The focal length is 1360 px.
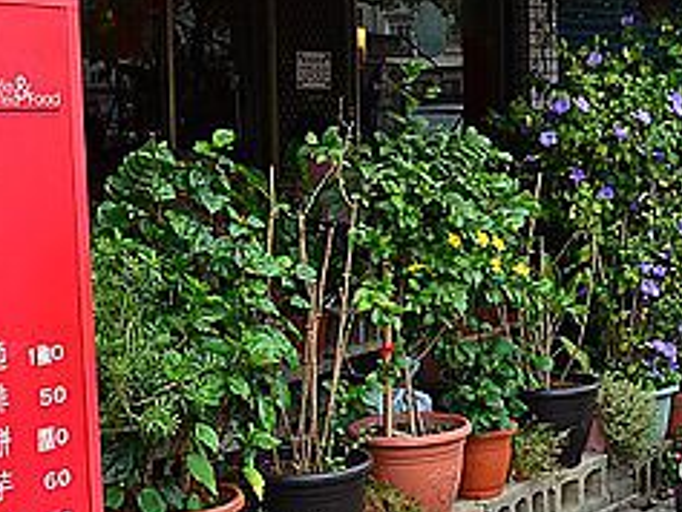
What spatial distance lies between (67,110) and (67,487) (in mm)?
867

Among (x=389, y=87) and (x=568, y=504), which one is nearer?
(x=568, y=504)

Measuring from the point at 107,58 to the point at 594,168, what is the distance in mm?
3426

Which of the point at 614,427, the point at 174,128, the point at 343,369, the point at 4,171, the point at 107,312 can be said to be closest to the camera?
the point at 4,171

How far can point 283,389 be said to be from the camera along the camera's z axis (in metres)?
4.30

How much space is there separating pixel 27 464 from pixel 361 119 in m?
6.95

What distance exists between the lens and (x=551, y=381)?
5.99 metres

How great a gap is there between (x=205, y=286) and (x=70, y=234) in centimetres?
119

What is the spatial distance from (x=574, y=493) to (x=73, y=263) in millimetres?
3286

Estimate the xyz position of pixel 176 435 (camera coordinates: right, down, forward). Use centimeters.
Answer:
(-48, 52, 404)

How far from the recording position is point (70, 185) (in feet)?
10.2

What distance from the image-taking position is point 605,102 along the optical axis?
621cm

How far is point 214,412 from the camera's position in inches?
167

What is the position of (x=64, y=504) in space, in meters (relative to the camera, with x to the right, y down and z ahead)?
(-0.63, 0.57, 3.16)

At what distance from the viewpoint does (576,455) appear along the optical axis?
588 centimetres

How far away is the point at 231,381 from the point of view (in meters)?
4.09

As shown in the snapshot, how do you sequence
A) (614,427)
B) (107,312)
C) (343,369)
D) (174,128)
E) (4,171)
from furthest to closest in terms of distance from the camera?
(174,128) → (614,427) → (343,369) → (107,312) → (4,171)

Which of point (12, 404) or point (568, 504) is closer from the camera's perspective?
point (12, 404)

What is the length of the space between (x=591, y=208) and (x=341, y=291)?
5.48 ft

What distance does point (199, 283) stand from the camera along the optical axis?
428 cm

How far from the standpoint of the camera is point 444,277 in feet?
16.5

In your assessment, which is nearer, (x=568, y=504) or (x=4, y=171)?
(x=4, y=171)

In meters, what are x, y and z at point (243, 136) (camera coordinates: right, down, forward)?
(-0.66, -0.80, 9.13)
